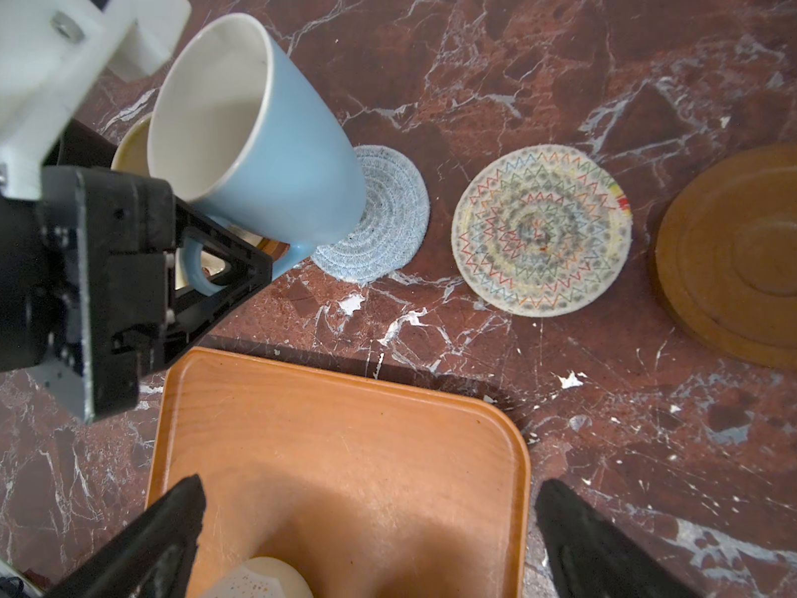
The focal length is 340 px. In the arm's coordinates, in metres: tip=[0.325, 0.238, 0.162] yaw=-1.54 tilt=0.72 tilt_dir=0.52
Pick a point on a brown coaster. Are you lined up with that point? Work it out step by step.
Brown coaster: pixel (759, 253)
Where the gripper would land, going straight down: (446, 412)
Error right in the picture ~ 0.168 m
Error up in the picture ~ 0.085 m
Picture right, in the arm's axes = (cos(yaw), sin(yaw)) = (cos(-1.54), sin(-1.54)) = (0.031, -1.000)
Picture up, in the arm's axes = (-sin(yaw), cos(yaw)) = (1.000, 0.031)
Move = error right * picture right + error up * picture up = 0.168 * (0.031, -1.000) + 0.085 * (1.000, 0.031) = (0.090, -0.165) m
Target = tip + move = (0.325, 0.238) + (0.090, -0.165) = (0.415, 0.073) m
Length of the move = sqrt(0.090**2 + (-0.165)**2) = 0.188 m
Lined up (within 0.02 m)? 0.188 >= 0.02, so no
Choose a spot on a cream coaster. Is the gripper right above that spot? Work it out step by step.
Cream coaster: pixel (541, 230)
Where the gripper would land, going straight down: (446, 412)
Error right in the picture ~ 0.066 m
Error up in the picture ~ 0.111 m
Picture right, in the arm's axes = (cos(yaw), sin(yaw)) = (cos(-1.54), sin(-1.54)) = (0.031, -1.000)
Picture up, in the arm's axes = (-sin(yaw), cos(yaw)) = (1.000, 0.031)
Move = error right * picture right + error up * picture up = 0.066 * (0.031, -1.000) + 0.111 * (1.000, 0.031) = (0.113, -0.063) m
Target = tip + move = (0.325, 0.238) + (0.113, -0.063) = (0.438, 0.175) m
Length of the move = sqrt(0.113**2 + (-0.063)**2) = 0.129 m
Lined up (within 0.02 m)? 0.129 >= 0.02, so no
